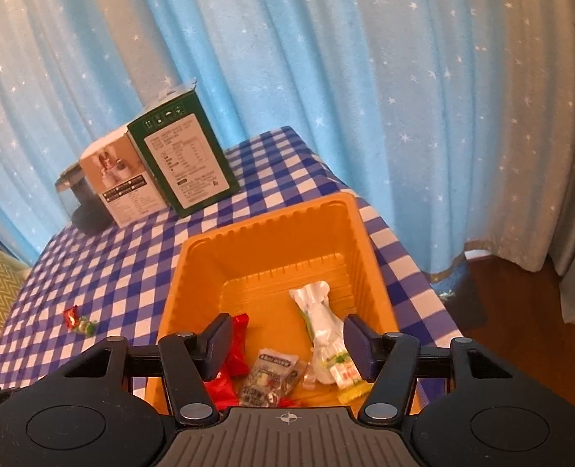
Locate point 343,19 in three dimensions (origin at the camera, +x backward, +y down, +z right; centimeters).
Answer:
(-60.6, -49.9, 12.9)

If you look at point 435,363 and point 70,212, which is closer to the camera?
point 435,363

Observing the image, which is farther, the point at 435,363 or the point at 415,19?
the point at 415,19

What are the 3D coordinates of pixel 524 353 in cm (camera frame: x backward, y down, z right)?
(-81.0, 40.8, 82.5)

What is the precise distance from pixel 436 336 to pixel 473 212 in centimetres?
94.2

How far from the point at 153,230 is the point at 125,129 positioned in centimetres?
21.3

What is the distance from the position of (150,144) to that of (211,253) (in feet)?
0.77

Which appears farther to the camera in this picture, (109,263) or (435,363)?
(109,263)

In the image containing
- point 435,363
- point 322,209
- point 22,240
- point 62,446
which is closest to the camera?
point 62,446

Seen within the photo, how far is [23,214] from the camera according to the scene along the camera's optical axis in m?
1.05

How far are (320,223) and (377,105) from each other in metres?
0.54

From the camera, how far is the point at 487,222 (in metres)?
1.04

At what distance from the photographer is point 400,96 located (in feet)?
2.34

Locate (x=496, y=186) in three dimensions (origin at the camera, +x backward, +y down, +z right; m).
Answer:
(-0.924, -0.170, 0.728)

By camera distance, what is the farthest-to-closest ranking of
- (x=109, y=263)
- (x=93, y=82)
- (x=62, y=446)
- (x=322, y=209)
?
1. (x=93, y=82)
2. (x=109, y=263)
3. (x=322, y=209)
4. (x=62, y=446)

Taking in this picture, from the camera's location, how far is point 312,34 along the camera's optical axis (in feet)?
2.19

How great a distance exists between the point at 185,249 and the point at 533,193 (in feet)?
3.54

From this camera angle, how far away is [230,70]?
2.230ft

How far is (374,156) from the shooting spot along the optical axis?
85.2cm

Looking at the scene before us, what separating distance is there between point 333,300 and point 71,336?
0.43m

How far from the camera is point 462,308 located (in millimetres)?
1029

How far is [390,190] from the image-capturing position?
0.92 meters

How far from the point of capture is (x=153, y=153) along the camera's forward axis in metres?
0.48
